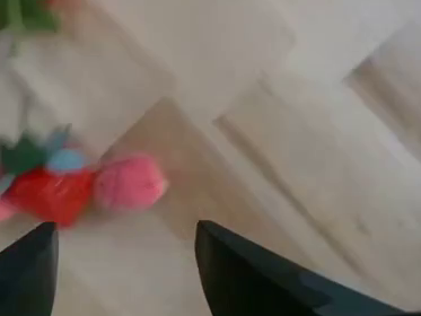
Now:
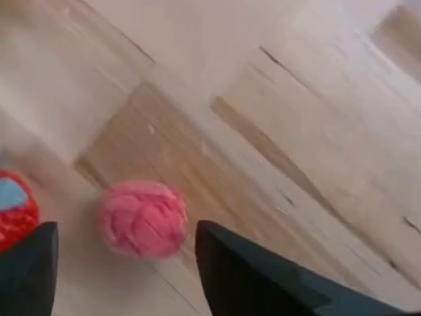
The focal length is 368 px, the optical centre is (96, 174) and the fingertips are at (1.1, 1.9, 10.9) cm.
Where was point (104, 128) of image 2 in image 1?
[128, 129]
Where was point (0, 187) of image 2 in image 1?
[66, 155]
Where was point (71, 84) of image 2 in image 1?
[108, 92]
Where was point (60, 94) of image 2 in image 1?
[100, 99]
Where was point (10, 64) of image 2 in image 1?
[62, 73]
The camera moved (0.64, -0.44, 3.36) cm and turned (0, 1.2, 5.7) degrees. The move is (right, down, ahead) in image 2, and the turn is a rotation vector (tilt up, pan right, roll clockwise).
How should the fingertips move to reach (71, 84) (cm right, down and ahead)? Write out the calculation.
Match in image 1: (108, 92)
Lens distortion: small
Corrected for the turn = (108, 92) rotated by (0, -1.2, -5.7) degrees = (92, 92)
Disparity in x = 92 - 71 = 21 px
Pixels from centre = 92 - 96 = -4 px
Depth = (focal length * move right - pixels from centre * move ahead) / disparity = (368 * 0.64 - (-4) * 3.36) / 21 = (235.52 - (-13.44)) / 21 = 248.96 / 21 = 11.9 cm
Right of the camera = (x - centre x) * depth / focal length = (71 - 96) * 11.9 / 368 = -0.8 cm
Down from the camera = (y - centre y) * depth / focal length = (84 - 174) * 11.9 / 368 = -2.9 cm
Offset = (right, down, depth) - fingertips = (-0.8, -2.9, 11.9) - (1.1, 1.9, 10.9) = (-1.9, -4.8, 1.0) cm
Between the fingers? no
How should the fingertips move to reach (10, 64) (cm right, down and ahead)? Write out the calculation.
Match in image 1: (62, 73)
Lens distortion: small
Corrected for the turn = (62, 73) rotated by (0, -1.2, -5.7) degrees = (44, 77)
Disparity in x = 44 - 10 = 34 px
Pixels from centre = 44 - 96 = -52 px
Depth = (focal length * move right - pixels from centre * move ahead) / disparity = (368 * 0.64 - (-52) * 3.36) / 34 = (235.52 - (-174.72)) / 34 = 410.24 / 34 = 12.1 cm
Right of the camera = (x - centre x) * depth / focal length = (10 - 96) * 12.1 / 368 = -2.8 cm
Down from the camera = (y - centre y) * depth / focal length = (64 - 174) * 12.1 / 368 = -3.6 cm
Offset = (right, down, depth) - fingertips = (-2.8, -3.6, 12.1) - (1.1, 1.9, 10.9) = (-3.9, -5.5, 1.2) cm
Between the fingers? no
